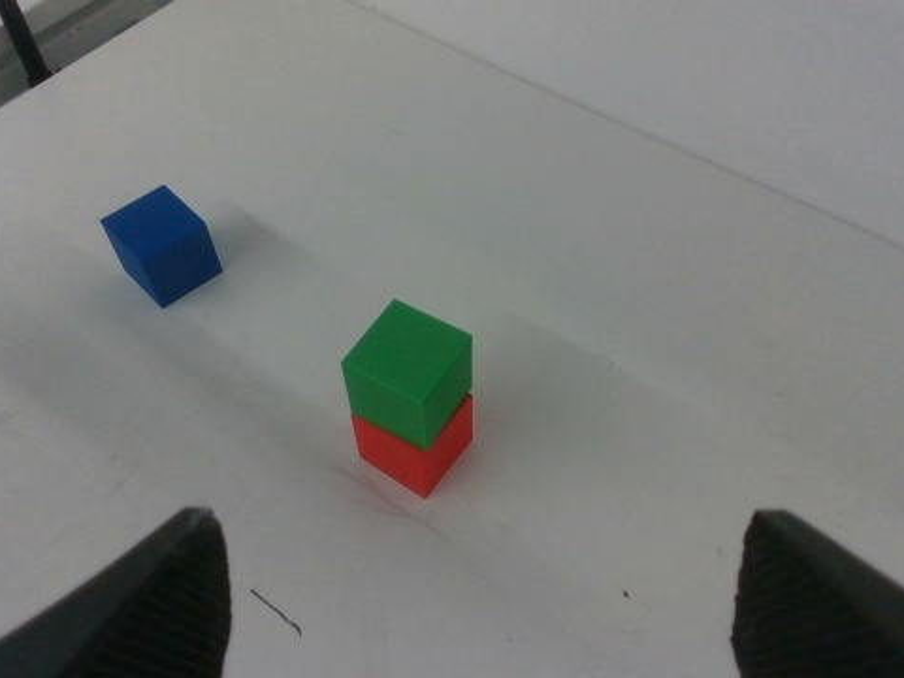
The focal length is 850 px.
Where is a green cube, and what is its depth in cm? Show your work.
Pixel: (409, 373)
Edge pixels: (380, 428), (435, 318)
Apparent size = √((435 - 380)² + (428 - 318)²) = 123 px
Actual size ≈ 6.7 cm
Distance from the camera = focal length · actual size / apparent size = 850 · 6.7 / 123 = 46.3 cm
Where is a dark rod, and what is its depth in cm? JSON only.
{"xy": [36, 72], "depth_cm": 77.8}
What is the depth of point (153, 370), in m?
0.562
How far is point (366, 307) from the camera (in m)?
0.585
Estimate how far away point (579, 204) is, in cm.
63.4
